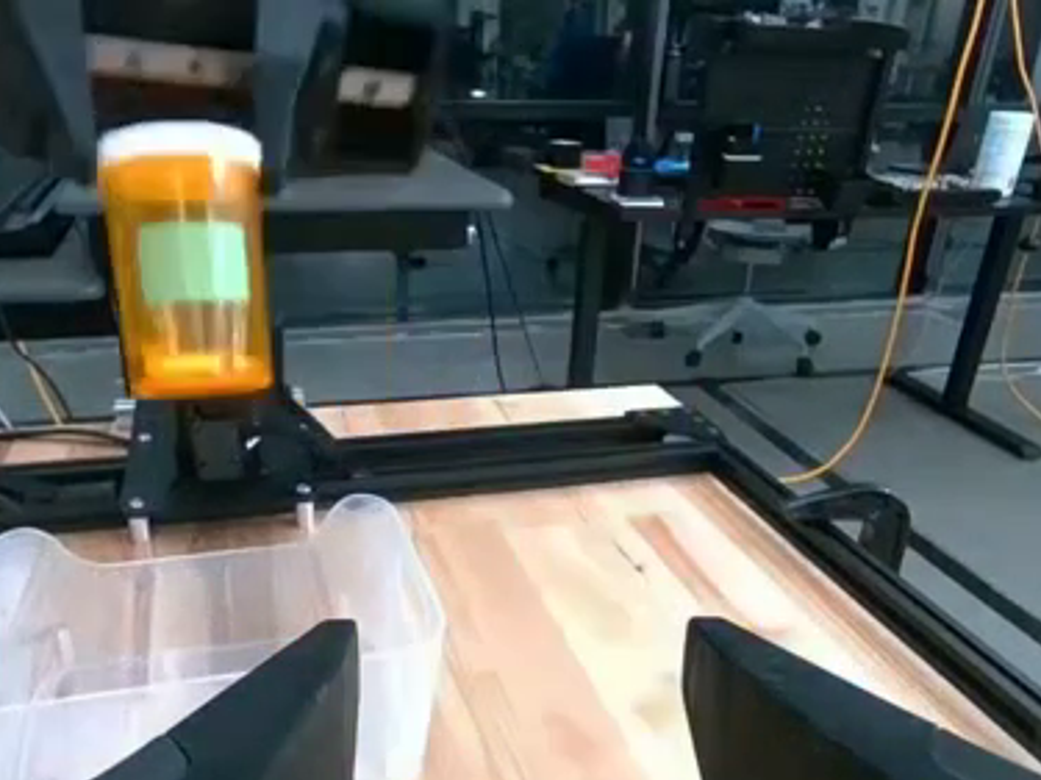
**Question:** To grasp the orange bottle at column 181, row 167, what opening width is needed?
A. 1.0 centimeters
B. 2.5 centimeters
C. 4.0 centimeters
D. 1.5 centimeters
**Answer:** C.

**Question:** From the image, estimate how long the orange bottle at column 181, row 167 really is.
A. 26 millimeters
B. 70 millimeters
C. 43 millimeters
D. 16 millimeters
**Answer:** B.

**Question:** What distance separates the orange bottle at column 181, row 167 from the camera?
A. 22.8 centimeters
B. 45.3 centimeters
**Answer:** A.

